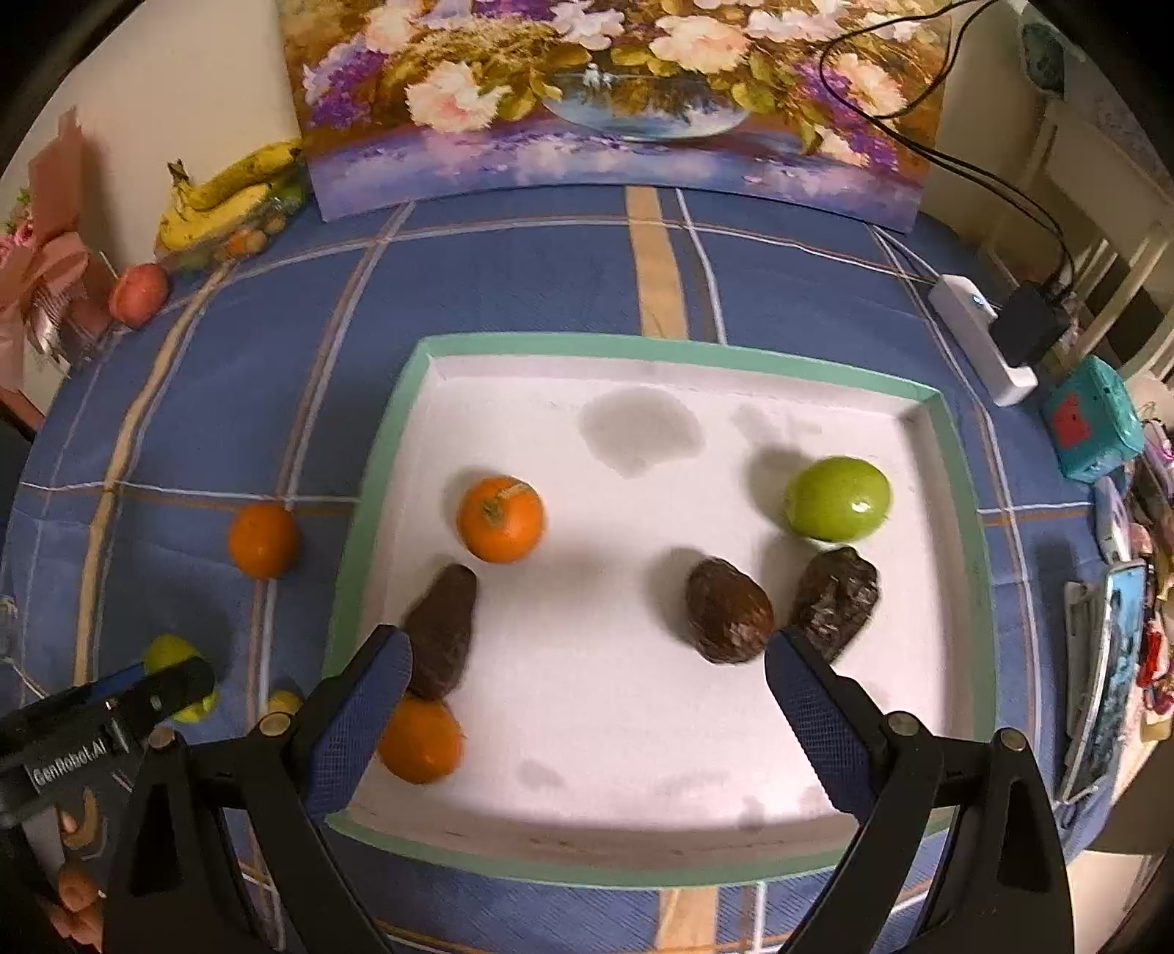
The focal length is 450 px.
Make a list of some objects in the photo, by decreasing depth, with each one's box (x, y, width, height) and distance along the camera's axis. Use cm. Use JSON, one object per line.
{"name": "orange fruit", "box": [227, 502, 72, 77], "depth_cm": 16.7}
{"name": "orange fruit", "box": [457, 476, 87, 87], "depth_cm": 16.4}
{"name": "green fruit", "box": [784, 456, 107, 87], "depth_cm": 16.2}
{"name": "white tray", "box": [327, 334, 668, 552], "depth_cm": 15.7}
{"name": "dark brown avocado", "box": [402, 564, 76, 136], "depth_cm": 15.1}
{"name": "dark brown avocado", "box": [790, 547, 90, 116], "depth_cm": 15.0}
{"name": "dark brown avocado", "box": [685, 558, 91, 105], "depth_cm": 14.7}
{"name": "orange fruit", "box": [377, 693, 86, 91], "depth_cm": 13.4}

